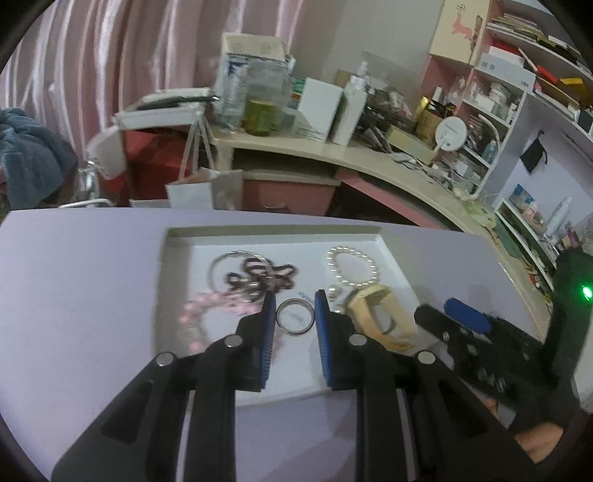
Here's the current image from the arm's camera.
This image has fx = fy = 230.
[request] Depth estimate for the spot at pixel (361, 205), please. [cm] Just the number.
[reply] 79.7
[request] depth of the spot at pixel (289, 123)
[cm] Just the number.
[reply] 61.2
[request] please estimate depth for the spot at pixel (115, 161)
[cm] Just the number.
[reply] 38.0
